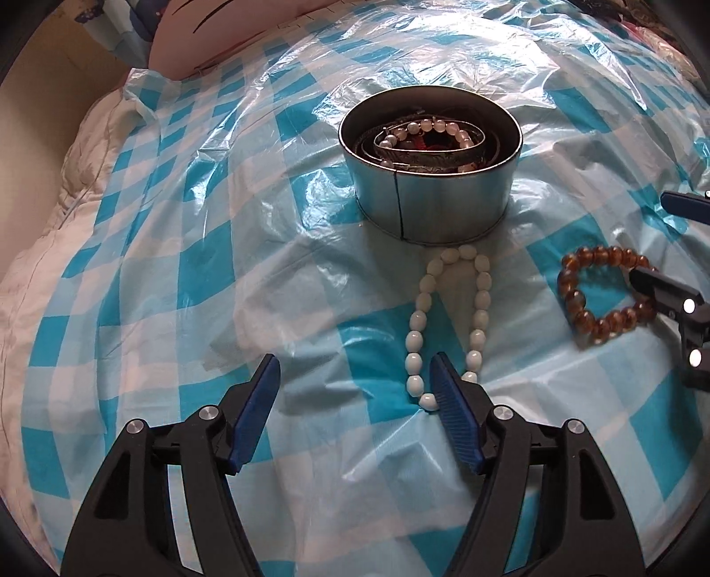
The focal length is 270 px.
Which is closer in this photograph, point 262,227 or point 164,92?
point 262,227

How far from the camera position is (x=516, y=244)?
0.128 metres

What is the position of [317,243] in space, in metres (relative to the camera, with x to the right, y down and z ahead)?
(-0.020, -0.026, 0.153)

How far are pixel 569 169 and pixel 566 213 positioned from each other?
4.0 cm

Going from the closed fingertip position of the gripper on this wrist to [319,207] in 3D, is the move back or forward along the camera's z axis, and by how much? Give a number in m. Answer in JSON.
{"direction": "forward", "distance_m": 0.031}

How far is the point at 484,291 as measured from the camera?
123 mm

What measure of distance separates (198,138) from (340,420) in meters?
0.390

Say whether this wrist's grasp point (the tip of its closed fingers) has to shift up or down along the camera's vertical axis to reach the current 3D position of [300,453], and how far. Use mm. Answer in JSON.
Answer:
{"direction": "down", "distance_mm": 40}

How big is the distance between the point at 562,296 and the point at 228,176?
0.854 ft

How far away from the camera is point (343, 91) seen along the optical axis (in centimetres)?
20.5

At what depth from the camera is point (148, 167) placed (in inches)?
11.54

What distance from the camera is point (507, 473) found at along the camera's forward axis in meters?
0.048

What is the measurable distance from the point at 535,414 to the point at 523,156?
0.522ft

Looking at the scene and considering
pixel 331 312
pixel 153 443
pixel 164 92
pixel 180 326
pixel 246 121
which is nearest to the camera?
pixel 153 443

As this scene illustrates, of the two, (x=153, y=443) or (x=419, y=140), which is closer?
(x=153, y=443)

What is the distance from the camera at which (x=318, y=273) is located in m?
0.147

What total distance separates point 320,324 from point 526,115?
0.706 feet

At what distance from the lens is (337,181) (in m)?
0.168

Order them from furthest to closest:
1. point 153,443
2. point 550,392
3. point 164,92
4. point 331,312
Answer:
point 164,92 → point 331,312 → point 550,392 → point 153,443

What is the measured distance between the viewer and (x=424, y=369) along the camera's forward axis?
0.370 ft

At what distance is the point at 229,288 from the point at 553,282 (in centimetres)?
18.9

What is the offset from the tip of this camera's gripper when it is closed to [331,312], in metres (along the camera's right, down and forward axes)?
(-0.010, -0.024, 0.003)

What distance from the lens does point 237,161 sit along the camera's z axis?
8.39 inches

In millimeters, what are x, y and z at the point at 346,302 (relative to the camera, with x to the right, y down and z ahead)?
(-3, 6, 135)

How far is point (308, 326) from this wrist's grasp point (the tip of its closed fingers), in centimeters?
2.7

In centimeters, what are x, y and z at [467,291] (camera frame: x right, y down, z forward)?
(5.7, 0.1, 12.6)

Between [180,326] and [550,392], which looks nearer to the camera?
[550,392]
